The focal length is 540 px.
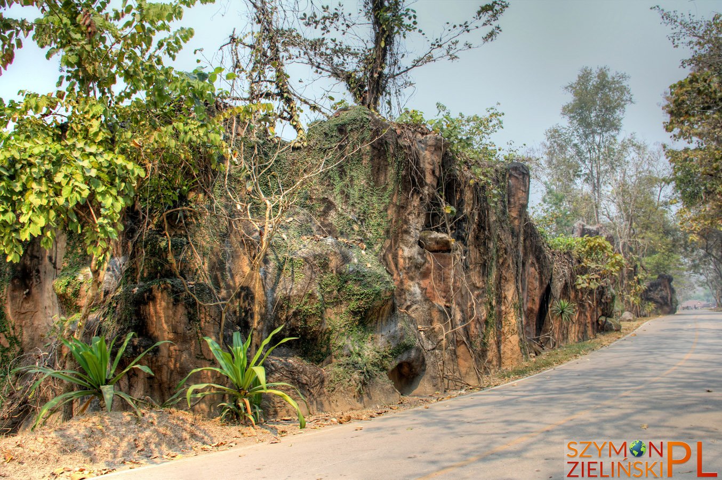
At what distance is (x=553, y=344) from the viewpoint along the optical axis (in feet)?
68.7

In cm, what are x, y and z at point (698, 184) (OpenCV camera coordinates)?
(1781, -294, 2861)

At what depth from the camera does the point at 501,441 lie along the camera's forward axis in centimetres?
523

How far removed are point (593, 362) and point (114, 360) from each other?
10.4 metres

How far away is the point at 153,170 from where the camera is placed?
808 cm

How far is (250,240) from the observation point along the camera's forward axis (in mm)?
9031

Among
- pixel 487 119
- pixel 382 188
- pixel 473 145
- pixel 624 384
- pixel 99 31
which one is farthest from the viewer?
pixel 487 119

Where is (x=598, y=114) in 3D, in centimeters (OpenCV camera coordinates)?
(1840, -973, 4203)

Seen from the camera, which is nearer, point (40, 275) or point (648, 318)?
point (40, 275)

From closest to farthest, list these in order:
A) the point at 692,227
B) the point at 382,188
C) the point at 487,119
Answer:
the point at 382,188 < the point at 487,119 < the point at 692,227

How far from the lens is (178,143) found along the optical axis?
25.4 feet

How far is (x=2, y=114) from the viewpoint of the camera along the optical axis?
22.5 feet

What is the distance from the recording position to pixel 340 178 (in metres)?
10.5

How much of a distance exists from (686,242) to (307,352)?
4788 centimetres

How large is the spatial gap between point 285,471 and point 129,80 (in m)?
5.20

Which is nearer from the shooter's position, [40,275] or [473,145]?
[40,275]

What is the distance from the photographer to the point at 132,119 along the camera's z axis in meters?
7.44

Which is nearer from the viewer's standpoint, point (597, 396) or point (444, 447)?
point (444, 447)

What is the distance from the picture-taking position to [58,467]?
5.16 m

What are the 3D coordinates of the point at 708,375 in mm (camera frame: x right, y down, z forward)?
(5725, 2233, 8930)

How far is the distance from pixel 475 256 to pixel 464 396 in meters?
5.32

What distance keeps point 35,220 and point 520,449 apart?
5.79 metres

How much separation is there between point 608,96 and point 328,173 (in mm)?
37725
